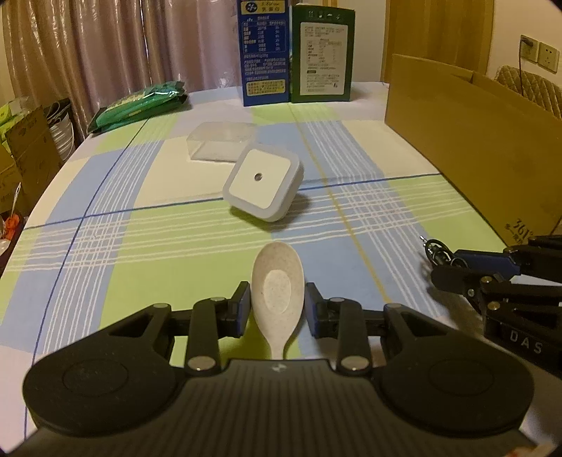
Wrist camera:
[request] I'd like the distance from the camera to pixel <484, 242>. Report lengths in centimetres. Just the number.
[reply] 20.7
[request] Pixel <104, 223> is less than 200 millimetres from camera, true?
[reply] no
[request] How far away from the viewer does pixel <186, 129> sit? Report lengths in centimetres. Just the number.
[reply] 39.8
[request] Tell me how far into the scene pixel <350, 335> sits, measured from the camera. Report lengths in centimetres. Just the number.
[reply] 7.5
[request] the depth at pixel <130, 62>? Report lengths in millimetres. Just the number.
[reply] 1015
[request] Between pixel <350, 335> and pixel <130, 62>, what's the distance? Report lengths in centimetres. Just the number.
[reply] 152.1
